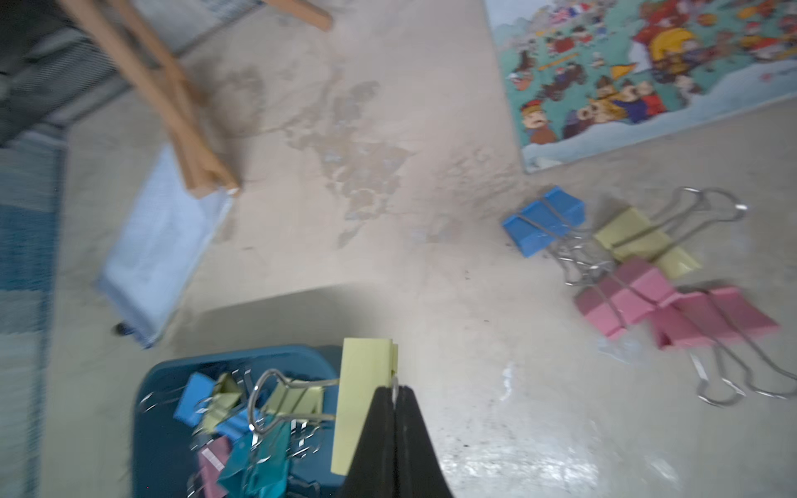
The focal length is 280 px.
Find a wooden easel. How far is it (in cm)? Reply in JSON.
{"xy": [192, 149], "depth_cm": 29.5}
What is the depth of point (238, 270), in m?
0.34
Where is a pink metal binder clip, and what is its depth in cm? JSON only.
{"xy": [632, 291], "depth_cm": 18.1}
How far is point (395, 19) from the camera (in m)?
0.31
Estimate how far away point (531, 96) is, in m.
0.24
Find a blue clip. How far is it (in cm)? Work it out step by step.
Position in the image: (529, 237)
Opposite edges: (534, 201), (556, 234)
Size in pixels = √((556 - 534)² + (234 - 201)²) = 40 px
Physical size ≈ 3.2 cm
Depth = focal length × physical size / size in pixels = 280 × 3.2 / 40 = 22.4 cm
